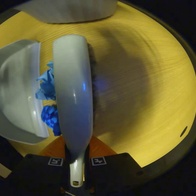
Depth of the spot at pixel (41, 100) from the viewer? Roughly is fine. Answer in a sentence. From the viewpoint of this photo, the spot at pixel (41, 100) is 13 centimeters away.
Tell me the distance from the viewpoint to the broom near (73, 89). Roughly is fine. Answer in a sentence. In this image, the depth of the broom near (73, 89) is roughly 8 centimeters.
dist the broom near (73, 89) to the spot at pixel (78, 107)? Roughly is fine. Answer in a sentence. The 3D distance between the broom near (73, 89) and the spot at pixel (78, 107) comes to 2 centimeters.
Give me the range from the camera to the spot at pixel (78, 107). Roughly is fine. Answer in a sentence. Along the camera's viewing axis, the spot at pixel (78, 107) is 8 centimeters out.
The spot at pixel (82, 62) vs the spot at pixel (131, 48): is the first one nearer the camera? yep
